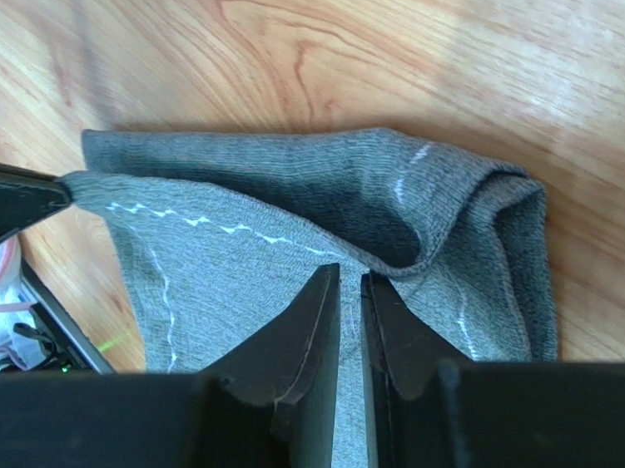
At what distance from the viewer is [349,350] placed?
0.203 meters

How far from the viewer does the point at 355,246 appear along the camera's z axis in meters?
0.170

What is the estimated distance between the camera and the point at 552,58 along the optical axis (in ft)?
0.359

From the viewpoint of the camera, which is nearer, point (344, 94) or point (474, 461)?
point (474, 461)

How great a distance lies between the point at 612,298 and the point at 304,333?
7.6 centimetres

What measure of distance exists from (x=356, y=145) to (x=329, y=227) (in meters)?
0.034

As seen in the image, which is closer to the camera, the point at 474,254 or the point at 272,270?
the point at 474,254

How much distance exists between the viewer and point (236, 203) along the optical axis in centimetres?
20.0

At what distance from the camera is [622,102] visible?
0.103 m

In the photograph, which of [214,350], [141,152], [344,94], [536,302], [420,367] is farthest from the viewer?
[214,350]

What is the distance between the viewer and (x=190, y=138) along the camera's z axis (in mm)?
217

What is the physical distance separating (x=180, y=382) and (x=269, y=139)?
0.153m

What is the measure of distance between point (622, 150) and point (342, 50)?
80 mm

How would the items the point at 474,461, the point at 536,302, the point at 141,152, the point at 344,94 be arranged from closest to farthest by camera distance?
the point at 474,461, the point at 536,302, the point at 344,94, the point at 141,152

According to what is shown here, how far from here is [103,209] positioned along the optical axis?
0.282 m

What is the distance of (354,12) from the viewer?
14.2 centimetres

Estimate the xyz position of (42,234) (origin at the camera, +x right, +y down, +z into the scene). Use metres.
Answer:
(-0.237, 0.000, 0.490)

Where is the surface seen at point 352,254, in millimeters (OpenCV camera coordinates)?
(12, 6, 159)

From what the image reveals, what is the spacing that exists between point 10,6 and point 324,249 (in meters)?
0.277

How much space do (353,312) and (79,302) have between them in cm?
37.7

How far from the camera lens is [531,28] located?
110mm

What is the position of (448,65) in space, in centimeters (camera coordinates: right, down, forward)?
(3.4, -4.2, 12.8)
